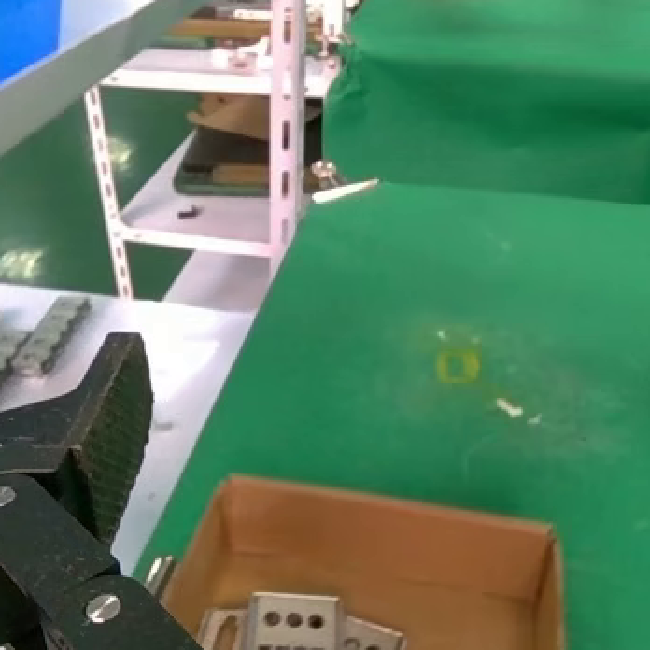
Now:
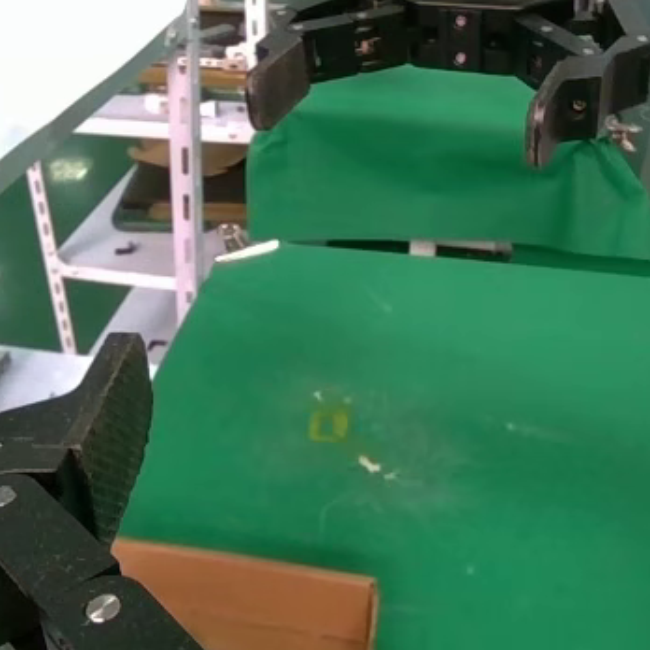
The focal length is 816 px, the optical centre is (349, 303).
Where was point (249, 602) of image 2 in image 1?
[400, 552]
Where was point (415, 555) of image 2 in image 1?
[577, 506]
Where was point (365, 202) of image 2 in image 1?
[447, 156]
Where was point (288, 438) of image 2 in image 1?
[415, 378]
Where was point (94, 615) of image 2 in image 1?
on the gripper
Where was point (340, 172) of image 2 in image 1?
[422, 124]
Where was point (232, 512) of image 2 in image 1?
[362, 456]
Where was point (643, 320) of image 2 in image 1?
out of view
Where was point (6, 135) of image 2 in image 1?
out of view
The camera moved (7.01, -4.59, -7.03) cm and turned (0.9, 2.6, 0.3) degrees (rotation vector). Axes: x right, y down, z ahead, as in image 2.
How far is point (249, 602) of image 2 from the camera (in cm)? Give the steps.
In image 1: (400, 552)
Lens distortion: small
With the camera's turn undone = (400, 552) rotated by (-0.9, -2.6, -0.3) degrees = (364, 565)
Disparity in x = 364 - 249 = 115 px
Pixels from centre = 364 - 349 = 15 px
Depth = (focal length * move right - pixels from centre * move ahead) / disparity = (816 * 7.01 - 15 * (-7.03)) / 115 = (5720.16 - (-105.45)) / 115 = 5825.61 / 115 = 50.7 cm
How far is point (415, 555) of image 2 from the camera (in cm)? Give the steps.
In image 1: (577, 506)
Lens distortion: small
With the camera's turn undone = (577, 506) rotated by (-0.9, -2.6, -0.3) degrees = (539, 516)
Disparity in x = 539 - 415 = 124 px
Pixels from centre = 539 - 349 = 190 px
Depth = (focal length * move right - pixels from centre * move ahead) / disparity = (816 * 7.01 - 190 * (-7.03)) / 124 = (5720.16 - (-1335.7)) / 124 = 7055.86 / 124 = 56.9 cm
